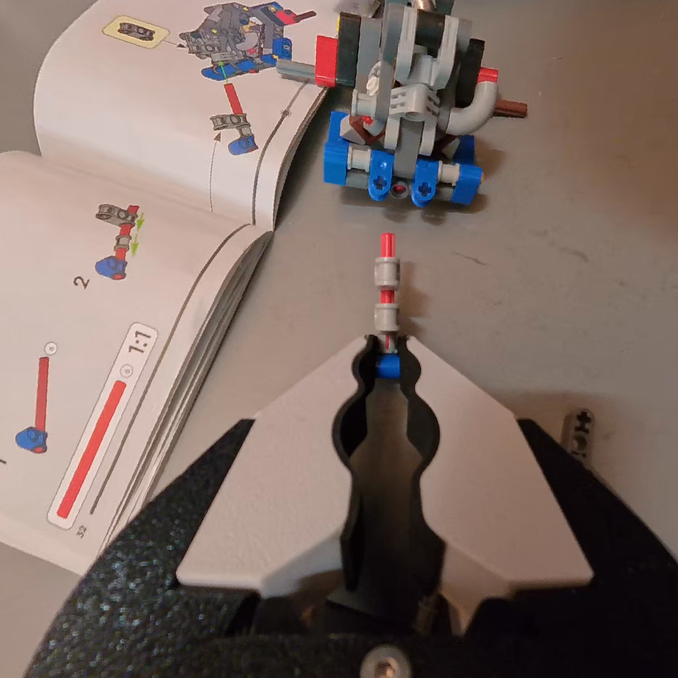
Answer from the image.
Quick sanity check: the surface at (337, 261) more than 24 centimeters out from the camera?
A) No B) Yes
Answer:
A
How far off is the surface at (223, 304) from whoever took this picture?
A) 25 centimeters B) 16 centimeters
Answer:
B
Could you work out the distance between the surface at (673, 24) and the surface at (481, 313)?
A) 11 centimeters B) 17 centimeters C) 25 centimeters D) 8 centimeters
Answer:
B
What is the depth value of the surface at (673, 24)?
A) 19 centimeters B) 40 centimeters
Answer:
A
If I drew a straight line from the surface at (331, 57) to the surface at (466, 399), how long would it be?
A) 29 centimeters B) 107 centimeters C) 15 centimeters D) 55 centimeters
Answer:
C
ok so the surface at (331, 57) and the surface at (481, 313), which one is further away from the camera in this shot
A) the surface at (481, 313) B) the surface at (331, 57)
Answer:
B
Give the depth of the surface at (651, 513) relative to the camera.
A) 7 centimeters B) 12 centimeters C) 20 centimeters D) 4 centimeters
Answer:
B
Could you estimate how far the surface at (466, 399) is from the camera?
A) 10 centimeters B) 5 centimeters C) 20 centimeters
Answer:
A
